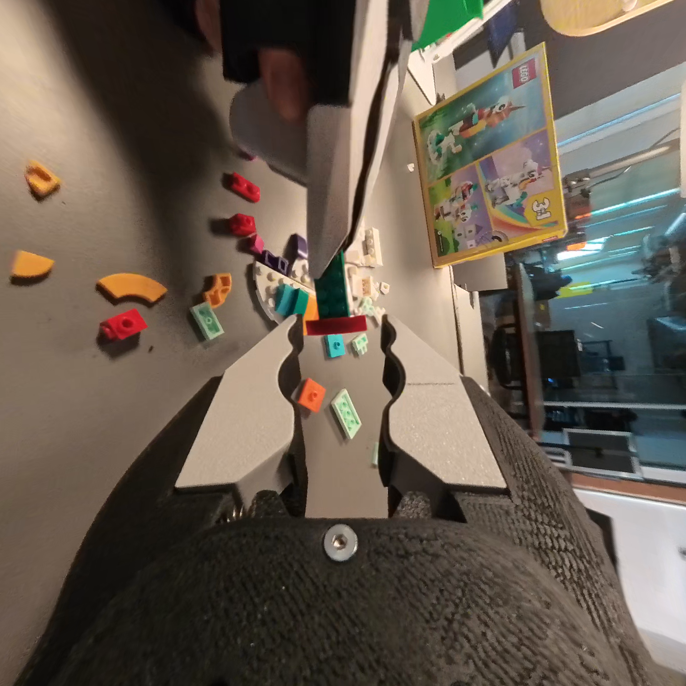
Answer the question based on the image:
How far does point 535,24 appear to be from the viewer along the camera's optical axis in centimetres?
122.9

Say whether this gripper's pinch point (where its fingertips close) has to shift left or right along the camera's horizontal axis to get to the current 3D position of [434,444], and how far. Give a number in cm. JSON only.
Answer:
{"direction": "right", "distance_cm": 2.3}

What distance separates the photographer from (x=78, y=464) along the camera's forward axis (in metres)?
0.095

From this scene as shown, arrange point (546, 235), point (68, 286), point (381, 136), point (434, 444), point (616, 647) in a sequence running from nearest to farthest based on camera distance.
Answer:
point (616, 647)
point (434, 444)
point (68, 286)
point (381, 136)
point (546, 235)

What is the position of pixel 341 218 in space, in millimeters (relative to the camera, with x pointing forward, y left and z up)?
(121, 1, 52)

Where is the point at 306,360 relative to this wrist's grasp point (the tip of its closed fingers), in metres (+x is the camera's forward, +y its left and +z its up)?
(0.030, 0.023, -0.025)

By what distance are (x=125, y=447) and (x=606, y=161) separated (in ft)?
18.623

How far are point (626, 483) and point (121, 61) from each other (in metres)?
5.440

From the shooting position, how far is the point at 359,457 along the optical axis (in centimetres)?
21.6

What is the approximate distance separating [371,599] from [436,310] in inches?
14.48

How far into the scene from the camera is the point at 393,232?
0.302 m

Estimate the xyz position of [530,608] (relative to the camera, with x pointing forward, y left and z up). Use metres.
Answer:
(0.043, -0.028, -0.039)

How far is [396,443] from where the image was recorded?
72 millimetres

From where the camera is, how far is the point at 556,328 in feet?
16.388

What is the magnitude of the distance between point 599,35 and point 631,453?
2.018m

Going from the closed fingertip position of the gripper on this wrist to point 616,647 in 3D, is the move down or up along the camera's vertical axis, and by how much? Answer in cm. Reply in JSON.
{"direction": "down", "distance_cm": 5.8}

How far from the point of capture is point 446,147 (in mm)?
355

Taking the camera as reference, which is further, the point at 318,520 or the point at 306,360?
the point at 306,360

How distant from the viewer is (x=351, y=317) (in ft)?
0.457

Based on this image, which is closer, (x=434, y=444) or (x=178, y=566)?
(x=178, y=566)

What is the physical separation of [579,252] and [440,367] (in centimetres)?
644.0

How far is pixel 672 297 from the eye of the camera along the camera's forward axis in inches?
168.34

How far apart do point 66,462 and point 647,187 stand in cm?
650.3

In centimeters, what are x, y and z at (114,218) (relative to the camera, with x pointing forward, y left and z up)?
(10.9, 8.7, 4.7)

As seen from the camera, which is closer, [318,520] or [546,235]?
[318,520]

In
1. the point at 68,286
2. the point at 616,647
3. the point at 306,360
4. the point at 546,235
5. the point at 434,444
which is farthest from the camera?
the point at 546,235

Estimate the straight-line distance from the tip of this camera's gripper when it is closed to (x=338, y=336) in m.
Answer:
0.053
